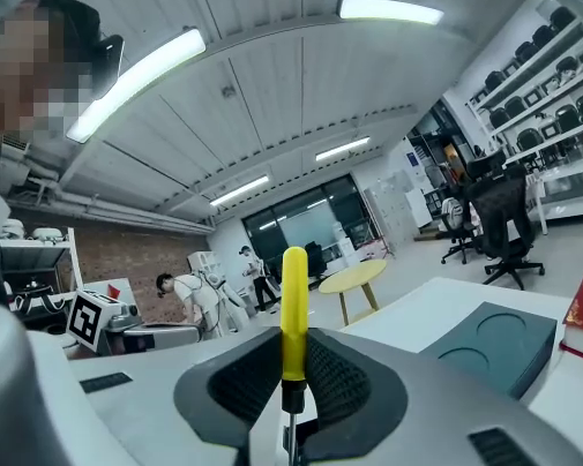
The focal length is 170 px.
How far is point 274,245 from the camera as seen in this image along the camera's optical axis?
466.8cm

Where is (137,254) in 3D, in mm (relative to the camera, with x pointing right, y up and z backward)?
(-2531, -317, -2330)

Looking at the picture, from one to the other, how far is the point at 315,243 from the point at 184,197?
10.417 ft

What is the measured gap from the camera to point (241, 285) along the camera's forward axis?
14.738ft

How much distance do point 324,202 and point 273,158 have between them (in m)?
2.128

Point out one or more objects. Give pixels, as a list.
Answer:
- screwdriver [291,316]

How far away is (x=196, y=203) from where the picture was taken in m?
3.688

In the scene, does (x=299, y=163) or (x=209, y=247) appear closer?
(x=299, y=163)

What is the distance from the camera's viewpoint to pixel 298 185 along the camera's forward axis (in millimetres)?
4741

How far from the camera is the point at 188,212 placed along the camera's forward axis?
388.7 cm

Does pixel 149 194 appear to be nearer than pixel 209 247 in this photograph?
Yes

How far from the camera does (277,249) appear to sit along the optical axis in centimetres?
465.1

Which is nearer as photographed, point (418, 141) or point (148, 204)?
point (148, 204)

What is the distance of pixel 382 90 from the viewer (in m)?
2.316

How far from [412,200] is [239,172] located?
4449mm

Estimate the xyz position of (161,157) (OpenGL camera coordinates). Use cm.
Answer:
(-178.4, 105.9, -199.5)

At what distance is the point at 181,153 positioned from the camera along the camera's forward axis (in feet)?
7.084

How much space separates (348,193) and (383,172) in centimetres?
127.6
